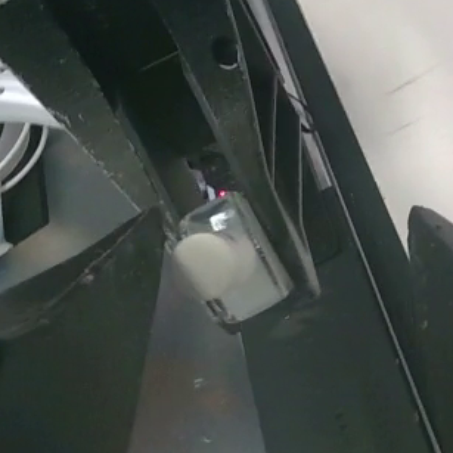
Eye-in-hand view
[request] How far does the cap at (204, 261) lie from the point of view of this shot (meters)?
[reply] About 0.147m.
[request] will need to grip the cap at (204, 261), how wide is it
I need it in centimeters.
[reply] About 1.5cm.
